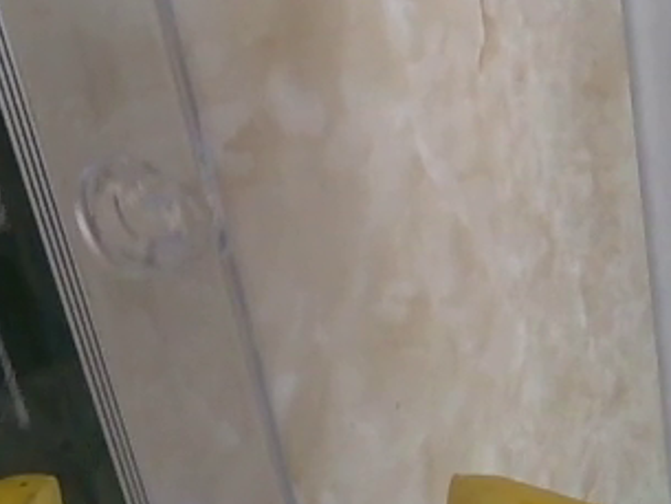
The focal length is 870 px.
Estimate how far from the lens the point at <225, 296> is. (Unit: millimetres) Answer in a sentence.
The camera is separated from the point at <225, 296> by 244 mm.
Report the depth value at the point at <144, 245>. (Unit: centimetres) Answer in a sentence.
The point at <144, 245> has a depth from the camera of 22.1 cm.
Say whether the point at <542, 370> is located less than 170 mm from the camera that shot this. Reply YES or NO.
NO
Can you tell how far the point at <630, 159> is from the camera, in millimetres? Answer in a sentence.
The camera is separated from the point at <630, 159> by 428 mm.
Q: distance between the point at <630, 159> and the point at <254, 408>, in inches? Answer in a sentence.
The point at <254, 408> lies at a distance from the point at <630, 159> of about 10.0 in.
